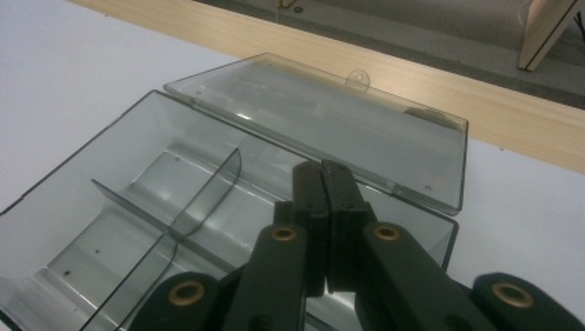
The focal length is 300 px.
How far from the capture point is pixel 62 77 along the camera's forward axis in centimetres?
26.5

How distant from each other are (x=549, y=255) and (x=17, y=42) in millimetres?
471

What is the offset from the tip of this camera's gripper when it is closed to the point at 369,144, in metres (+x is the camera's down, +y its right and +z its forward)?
(-0.021, 0.044, 0.092)

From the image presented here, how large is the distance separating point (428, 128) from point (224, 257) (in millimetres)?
165

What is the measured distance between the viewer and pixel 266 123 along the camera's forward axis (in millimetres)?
172

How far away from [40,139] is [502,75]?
1494 mm

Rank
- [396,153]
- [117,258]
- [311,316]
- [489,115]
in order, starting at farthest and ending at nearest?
1. [489,115]
2. [396,153]
3. [117,258]
4. [311,316]

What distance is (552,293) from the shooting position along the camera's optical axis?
15.4 cm

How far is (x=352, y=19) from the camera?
1.462 metres

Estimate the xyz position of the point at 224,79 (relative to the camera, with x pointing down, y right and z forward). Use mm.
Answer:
(-64, -50, 222)

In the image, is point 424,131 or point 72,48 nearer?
point 424,131

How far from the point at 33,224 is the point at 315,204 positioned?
0.153m

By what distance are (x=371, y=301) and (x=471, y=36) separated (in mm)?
1655

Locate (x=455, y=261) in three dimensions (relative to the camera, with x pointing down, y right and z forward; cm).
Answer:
(5.3, 9.0, 16.4)

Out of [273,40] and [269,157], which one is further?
[273,40]

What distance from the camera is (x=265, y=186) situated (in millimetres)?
187

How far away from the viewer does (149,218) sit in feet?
0.536

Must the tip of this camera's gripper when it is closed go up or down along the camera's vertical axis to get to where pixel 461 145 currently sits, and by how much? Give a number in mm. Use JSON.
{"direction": "up", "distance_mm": 20}

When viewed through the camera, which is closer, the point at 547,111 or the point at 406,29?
the point at 547,111

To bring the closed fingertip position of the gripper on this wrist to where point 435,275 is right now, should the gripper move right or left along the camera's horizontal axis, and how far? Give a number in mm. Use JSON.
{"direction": "right", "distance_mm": 18}

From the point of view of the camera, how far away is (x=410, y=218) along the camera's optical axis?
14.3 centimetres

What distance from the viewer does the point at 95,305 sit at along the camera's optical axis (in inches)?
6.10

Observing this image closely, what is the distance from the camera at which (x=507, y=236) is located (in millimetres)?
171

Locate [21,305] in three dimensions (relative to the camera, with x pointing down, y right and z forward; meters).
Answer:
(0.074, -0.142, 0.157)

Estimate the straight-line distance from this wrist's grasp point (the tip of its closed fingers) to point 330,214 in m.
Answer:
0.034

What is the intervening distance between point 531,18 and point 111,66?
1.775 metres

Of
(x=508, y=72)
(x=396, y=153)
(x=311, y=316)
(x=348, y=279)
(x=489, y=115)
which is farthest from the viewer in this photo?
(x=508, y=72)
